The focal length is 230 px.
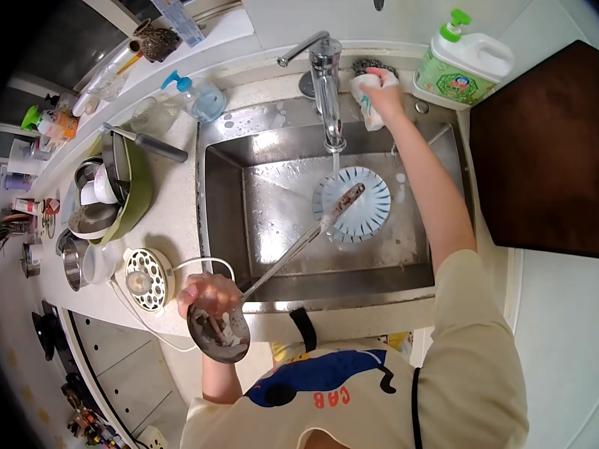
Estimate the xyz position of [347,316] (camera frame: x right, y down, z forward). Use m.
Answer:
(0.092, 0.182, 0.425)

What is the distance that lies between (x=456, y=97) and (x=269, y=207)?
56.2 centimetres

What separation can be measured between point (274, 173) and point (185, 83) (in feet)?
1.228

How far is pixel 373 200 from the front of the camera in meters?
0.564

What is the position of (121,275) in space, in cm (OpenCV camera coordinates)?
(-55.6, 14.3, 54.6)

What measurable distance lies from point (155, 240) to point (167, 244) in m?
0.045

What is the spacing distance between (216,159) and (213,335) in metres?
0.409

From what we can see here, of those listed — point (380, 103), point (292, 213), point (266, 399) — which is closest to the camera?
point (266, 399)

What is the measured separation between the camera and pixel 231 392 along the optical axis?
293 mm

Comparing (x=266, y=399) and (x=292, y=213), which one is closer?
(x=266, y=399)

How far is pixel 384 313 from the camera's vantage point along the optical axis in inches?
16.20

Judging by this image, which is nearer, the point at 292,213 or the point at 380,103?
the point at 380,103

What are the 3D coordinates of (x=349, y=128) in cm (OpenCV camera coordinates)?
(14.3, -29.0, 64.2)

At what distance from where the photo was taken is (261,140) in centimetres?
65.8

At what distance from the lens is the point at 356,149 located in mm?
645

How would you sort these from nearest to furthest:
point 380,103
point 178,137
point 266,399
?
point 266,399, point 380,103, point 178,137

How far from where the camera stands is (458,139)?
404 millimetres

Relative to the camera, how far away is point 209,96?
453mm

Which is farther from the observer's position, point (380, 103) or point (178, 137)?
point (178, 137)

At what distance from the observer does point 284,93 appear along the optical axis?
1.490ft

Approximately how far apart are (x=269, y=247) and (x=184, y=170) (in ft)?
1.091

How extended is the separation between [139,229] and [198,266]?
0.223 m

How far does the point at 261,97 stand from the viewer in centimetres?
46.2
